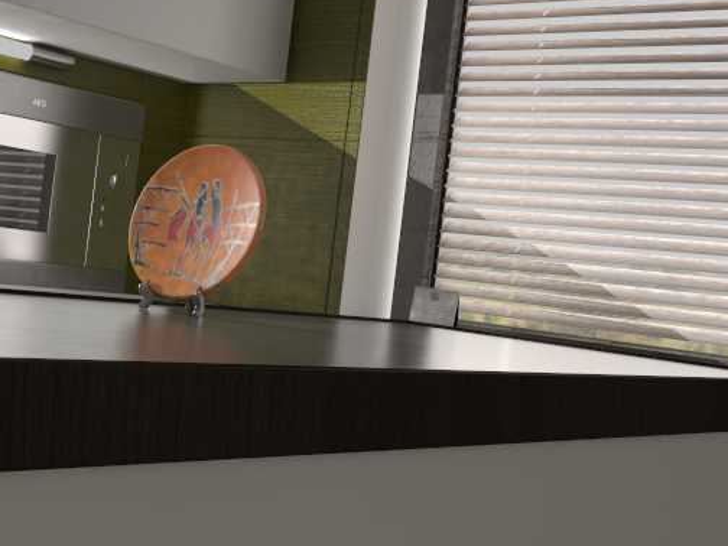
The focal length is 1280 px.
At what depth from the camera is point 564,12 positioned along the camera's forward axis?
2.86 meters

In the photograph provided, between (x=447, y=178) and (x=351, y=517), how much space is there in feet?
7.23

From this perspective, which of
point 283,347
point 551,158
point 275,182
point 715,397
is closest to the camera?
point 283,347

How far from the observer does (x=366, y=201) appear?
9.70 ft

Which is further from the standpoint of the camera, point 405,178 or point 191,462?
point 405,178

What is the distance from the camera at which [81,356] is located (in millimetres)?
722

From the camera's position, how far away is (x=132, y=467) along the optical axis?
68 centimetres

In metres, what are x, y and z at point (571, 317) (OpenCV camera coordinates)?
(0.44, 0.09, 2.80)

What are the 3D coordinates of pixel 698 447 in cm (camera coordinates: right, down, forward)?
(33, 17, 130)

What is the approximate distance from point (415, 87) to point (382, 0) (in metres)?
0.24

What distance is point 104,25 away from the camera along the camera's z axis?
256cm

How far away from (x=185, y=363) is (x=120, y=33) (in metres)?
2.00

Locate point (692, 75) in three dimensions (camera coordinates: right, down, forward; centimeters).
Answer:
(66, -40, 267)

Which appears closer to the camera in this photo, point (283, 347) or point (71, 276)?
point (283, 347)

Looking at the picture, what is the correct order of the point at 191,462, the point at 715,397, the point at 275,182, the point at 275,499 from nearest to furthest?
1. the point at 191,462
2. the point at 275,499
3. the point at 715,397
4. the point at 275,182

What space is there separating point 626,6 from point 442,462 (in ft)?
6.72

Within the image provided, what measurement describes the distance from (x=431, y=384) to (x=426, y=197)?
2105 mm

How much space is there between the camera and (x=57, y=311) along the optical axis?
115 centimetres

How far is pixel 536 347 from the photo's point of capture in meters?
1.69

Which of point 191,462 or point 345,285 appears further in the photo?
point 345,285

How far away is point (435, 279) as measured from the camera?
300 centimetres

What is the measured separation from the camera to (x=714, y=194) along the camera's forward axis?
8.66 feet

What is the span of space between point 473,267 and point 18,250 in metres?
9.06
